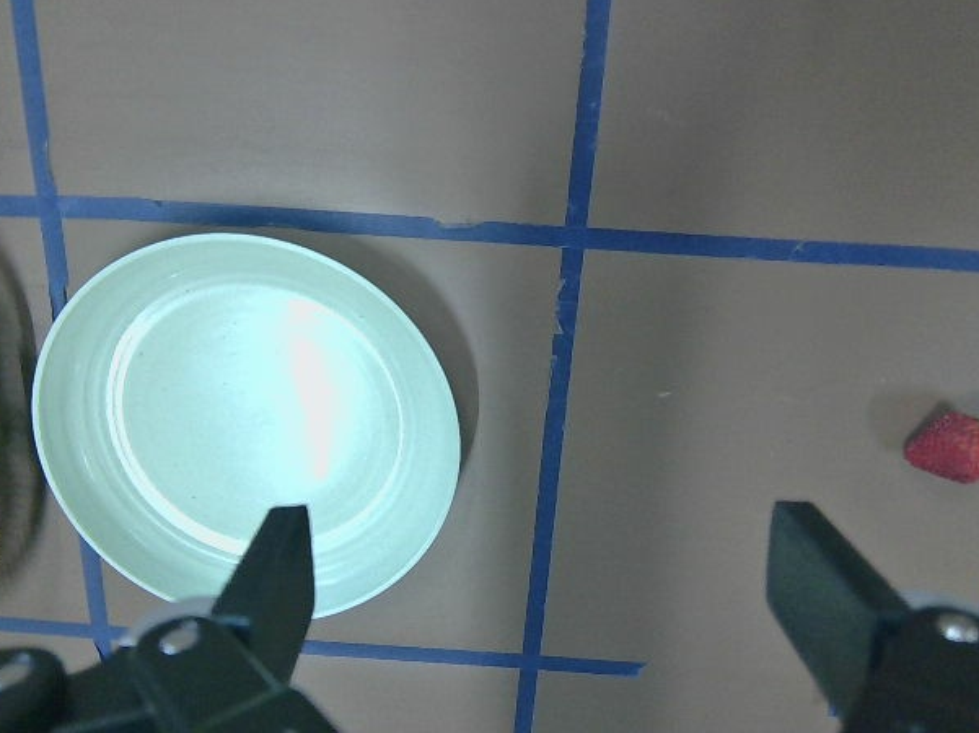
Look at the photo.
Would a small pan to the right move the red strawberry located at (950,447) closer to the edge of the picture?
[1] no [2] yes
[1] no
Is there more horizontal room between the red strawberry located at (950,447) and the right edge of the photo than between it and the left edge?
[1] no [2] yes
[1] no
